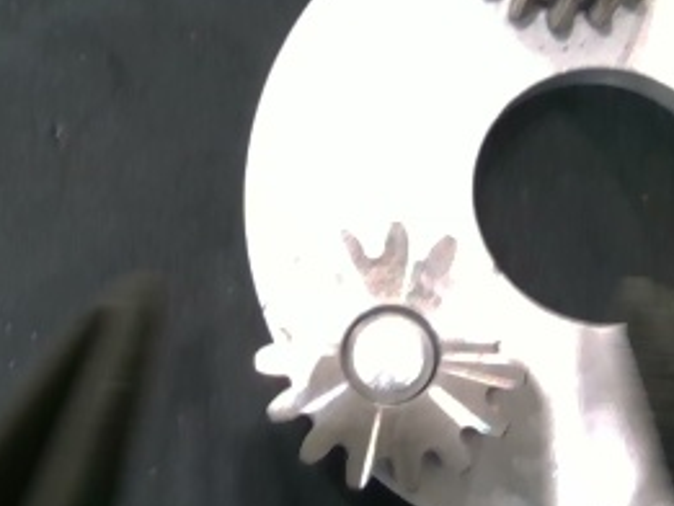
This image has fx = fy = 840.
Input: Guess how far the spot at (223, 432) is from the lens.
Output: 16.2 cm.
Input: Please determine how far apart the spot at (427, 182) and the spot at (223, 432) are.
Output: 6.3 cm.
Input: At what distance from the camera does the spot at (300, 344) appear?
Output: 15.3 cm.
Input: distance the spot at (414, 502) and the spot at (520, 367)
Output: 3.2 cm.
Input: depth of the spot at (414, 502)
Output: 15.4 cm.
Input: So how far away from us is the spot at (427, 182) in this picture?
Output: 16.6 cm.
Input: what is distance of the spot at (644, 251) to the camera
Output: 17.0 cm.
